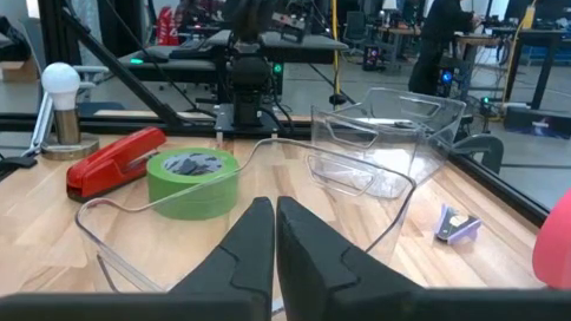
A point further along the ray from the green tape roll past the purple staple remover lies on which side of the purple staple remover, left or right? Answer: Right
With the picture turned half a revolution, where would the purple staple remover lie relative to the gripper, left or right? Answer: Left
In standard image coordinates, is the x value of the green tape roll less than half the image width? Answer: Yes
